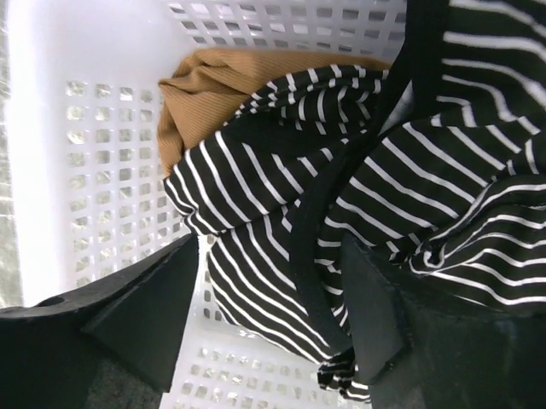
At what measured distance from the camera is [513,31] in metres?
0.096

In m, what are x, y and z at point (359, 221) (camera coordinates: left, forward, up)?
(-0.033, 0.138, -0.008)

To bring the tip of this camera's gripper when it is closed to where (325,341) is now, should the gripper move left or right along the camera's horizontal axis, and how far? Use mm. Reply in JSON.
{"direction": "right", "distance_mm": 26}

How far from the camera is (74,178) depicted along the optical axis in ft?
0.490

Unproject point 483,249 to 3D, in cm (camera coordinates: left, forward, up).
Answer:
(-9.5, 15.5, -2.2)

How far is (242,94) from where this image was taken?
17.1 centimetres

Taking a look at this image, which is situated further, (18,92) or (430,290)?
(18,92)

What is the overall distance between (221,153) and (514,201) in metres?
0.133

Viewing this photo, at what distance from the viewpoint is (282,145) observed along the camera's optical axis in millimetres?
148

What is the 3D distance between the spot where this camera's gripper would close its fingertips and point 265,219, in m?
0.012

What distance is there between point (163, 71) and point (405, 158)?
131 mm

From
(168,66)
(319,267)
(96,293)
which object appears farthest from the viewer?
(168,66)

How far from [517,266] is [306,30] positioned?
0.146 metres

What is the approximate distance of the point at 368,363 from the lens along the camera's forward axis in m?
0.097

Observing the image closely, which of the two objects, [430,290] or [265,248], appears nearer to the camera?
[430,290]

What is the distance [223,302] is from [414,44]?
0.483 ft

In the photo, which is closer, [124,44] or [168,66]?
[124,44]

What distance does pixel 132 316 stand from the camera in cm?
8.2

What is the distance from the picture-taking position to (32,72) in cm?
12.7

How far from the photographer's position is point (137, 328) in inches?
3.37

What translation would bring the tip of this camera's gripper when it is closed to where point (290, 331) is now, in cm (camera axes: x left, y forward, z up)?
(-1.1, 1.7, -4.6)

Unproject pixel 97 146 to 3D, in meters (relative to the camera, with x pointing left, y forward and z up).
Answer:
(0.086, 0.157, 0.026)

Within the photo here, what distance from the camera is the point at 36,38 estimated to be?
0.409 ft

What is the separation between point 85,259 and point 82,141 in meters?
0.058

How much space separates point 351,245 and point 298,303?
0.044 m

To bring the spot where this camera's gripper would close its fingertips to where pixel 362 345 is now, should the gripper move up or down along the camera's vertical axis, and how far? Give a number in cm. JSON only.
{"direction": "down", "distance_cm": 2.6}

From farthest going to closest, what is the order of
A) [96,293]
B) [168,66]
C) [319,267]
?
[168,66] > [319,267] > [96,293]
